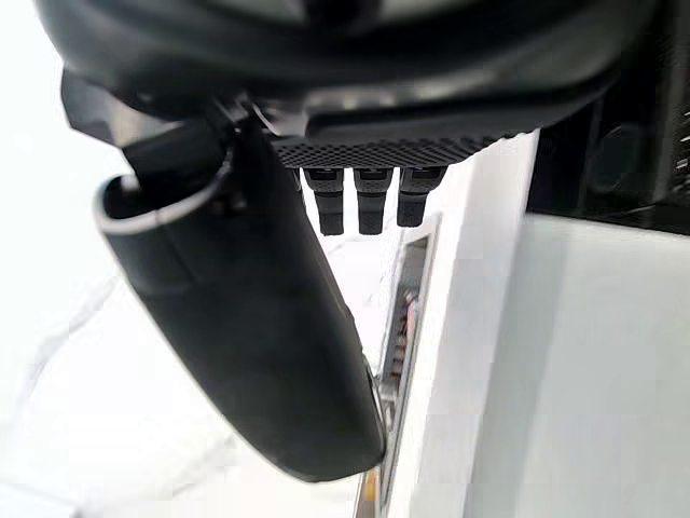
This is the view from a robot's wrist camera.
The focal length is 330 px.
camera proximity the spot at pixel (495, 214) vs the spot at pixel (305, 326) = the spot at pixel (305, 326)
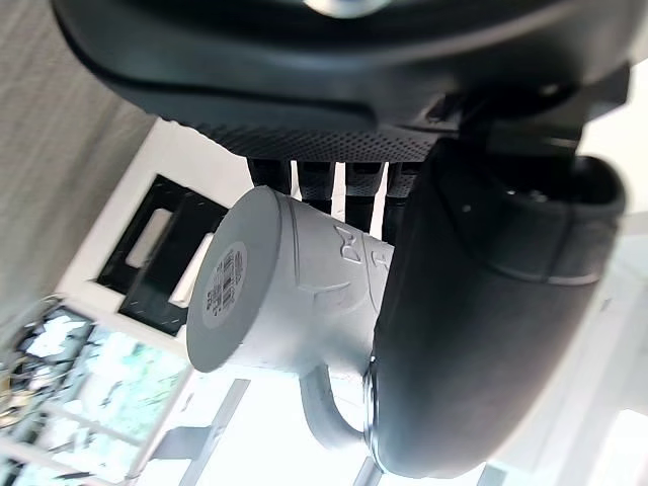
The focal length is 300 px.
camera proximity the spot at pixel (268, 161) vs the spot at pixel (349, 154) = the spot at pixel (349, 154)
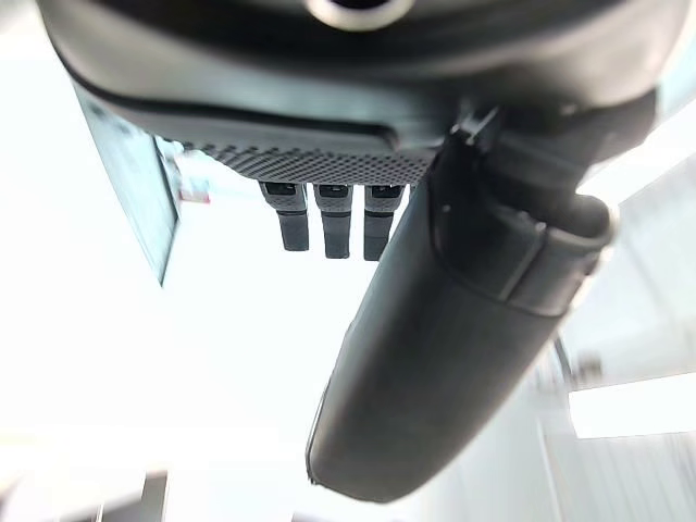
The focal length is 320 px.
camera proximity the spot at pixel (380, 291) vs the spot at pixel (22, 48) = the spot at pixel (380, 291)
